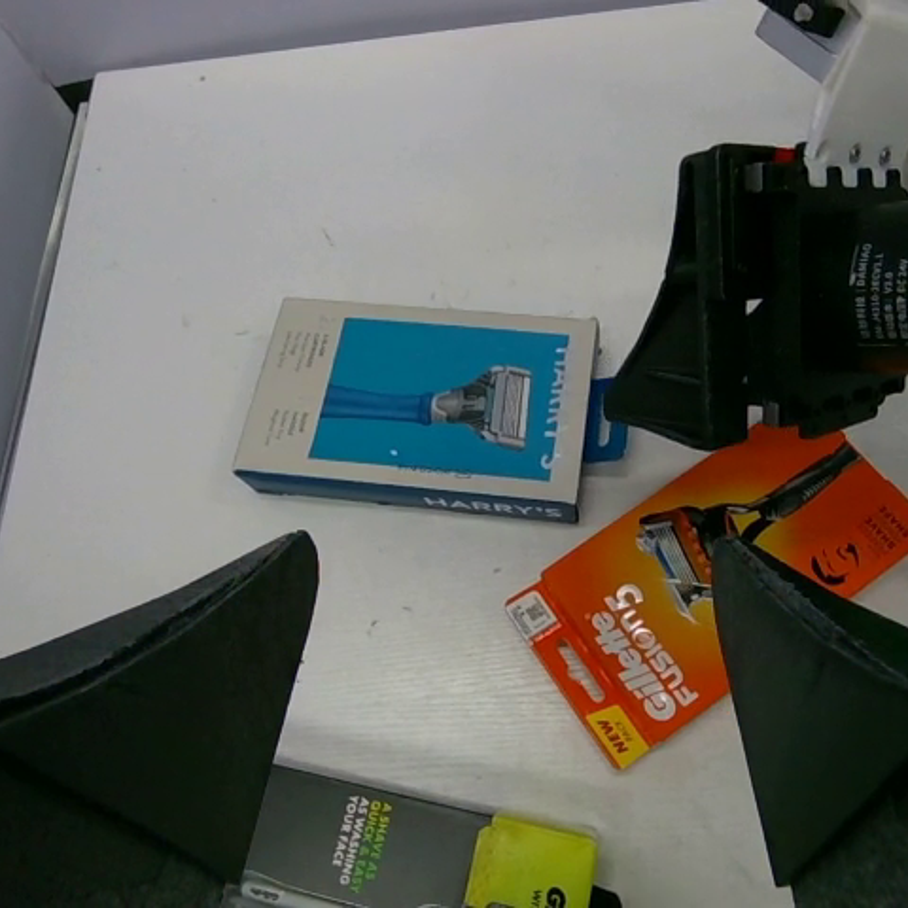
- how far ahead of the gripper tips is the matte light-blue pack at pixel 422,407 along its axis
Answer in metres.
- 0.203 m
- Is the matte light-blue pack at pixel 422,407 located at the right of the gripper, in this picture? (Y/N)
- N
